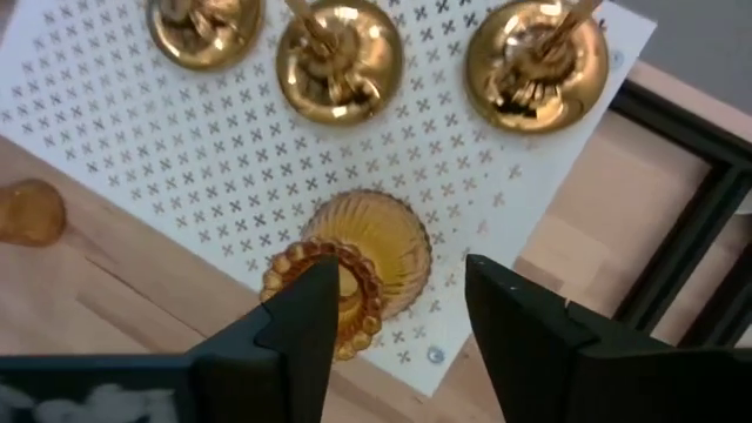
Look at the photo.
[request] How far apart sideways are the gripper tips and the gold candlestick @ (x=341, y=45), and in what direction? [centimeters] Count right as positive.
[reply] -2.7
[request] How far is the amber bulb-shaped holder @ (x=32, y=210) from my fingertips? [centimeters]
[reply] 42.4
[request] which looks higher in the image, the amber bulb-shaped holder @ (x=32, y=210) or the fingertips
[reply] the amber bulb-shaped holder @ (x=32, y=210)
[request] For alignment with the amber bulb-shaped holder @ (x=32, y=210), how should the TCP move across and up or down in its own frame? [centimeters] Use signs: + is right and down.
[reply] -34.0, 7.3
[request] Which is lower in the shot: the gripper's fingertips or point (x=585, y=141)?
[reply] the gripper's fingertips
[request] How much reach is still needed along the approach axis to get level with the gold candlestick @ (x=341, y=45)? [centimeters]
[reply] 10.2
